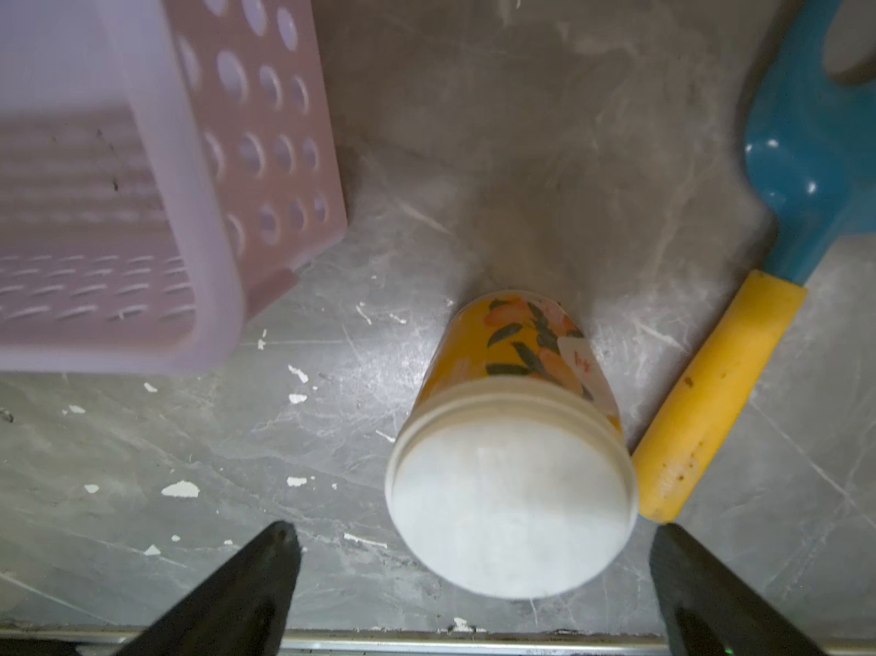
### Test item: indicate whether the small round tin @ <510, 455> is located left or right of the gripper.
right

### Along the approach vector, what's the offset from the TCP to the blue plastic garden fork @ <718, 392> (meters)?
about 0.052 meters

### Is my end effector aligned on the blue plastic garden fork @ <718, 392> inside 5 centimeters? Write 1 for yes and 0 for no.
0

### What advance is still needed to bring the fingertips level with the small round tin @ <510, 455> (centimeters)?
about 0.6 centimeters

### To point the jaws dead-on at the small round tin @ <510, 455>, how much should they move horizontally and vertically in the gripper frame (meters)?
right by 0.010 meters; up by 0.022 meters

